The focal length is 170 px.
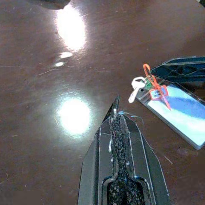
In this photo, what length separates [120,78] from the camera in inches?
11.50

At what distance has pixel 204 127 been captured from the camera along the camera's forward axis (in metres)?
0.241

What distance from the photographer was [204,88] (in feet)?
0.899

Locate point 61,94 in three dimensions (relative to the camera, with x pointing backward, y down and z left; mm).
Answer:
(-282, -14, 67)

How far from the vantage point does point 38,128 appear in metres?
0.249

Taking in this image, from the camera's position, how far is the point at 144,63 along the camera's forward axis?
308 mm

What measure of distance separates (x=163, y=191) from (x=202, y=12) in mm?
439

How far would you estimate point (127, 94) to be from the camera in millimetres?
273

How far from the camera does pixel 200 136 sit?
0.236 metres

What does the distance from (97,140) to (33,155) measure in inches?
6.90

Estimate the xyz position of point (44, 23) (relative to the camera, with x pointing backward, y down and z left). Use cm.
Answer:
(-39.7, -18.3, 13.5)

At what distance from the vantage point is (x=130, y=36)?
351mm

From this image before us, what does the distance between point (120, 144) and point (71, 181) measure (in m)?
0.154

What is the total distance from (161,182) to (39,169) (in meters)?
0.189

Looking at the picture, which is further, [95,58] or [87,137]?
[95,58]

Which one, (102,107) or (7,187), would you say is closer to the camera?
(7,187)

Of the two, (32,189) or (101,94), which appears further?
(101,94)
